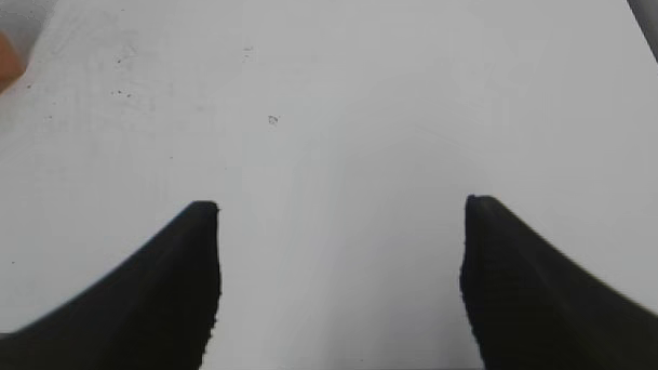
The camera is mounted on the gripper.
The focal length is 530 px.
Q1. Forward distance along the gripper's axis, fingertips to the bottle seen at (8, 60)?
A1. 0.328 m

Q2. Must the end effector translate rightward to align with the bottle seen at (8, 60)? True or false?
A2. false

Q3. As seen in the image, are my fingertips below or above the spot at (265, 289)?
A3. above

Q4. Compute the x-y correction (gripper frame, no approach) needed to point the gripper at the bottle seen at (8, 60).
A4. 0.267 m to the left, then 0.055 m down

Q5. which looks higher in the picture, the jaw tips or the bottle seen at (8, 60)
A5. the bottle seen at (8, 60)

